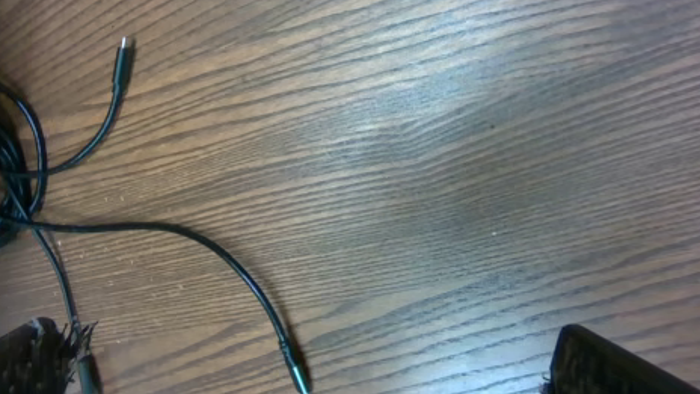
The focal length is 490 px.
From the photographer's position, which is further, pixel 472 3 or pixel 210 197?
pixel 210 197

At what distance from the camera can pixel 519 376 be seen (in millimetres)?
277

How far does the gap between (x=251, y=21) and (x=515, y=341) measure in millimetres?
229

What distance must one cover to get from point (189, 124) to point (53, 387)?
22.4 centimetres

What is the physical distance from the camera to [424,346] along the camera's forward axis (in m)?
0.286

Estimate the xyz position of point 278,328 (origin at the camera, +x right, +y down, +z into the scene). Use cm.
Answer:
(-4.4, 7.9, 30.0)

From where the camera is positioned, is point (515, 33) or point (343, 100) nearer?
point (515, 33)

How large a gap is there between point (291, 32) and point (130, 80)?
0.111m

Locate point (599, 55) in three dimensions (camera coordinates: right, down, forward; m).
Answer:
(0.119, -0.068, 0.238)

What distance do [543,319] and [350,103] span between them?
154 mm

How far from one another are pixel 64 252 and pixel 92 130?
0.092m

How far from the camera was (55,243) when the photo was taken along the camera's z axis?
332 millimetres

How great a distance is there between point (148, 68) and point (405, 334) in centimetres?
22.2

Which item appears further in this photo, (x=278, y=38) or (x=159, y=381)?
(x=159, y=381)

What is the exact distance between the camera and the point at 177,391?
0.332 m

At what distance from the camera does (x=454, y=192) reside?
265mm

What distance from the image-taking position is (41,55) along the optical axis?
0.307m

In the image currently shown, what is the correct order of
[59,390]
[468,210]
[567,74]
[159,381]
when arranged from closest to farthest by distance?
[59,390]
[567,74]
[468,210]
[159,381]

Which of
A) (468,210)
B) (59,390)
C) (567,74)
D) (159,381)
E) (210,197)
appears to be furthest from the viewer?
(159,381)

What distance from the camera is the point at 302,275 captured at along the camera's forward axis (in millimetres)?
295

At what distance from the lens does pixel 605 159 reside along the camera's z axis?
24.7cm

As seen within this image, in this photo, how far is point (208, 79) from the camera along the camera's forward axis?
0.932ft

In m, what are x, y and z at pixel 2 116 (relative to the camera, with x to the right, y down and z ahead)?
(-0.244, -0.056, 0.323)
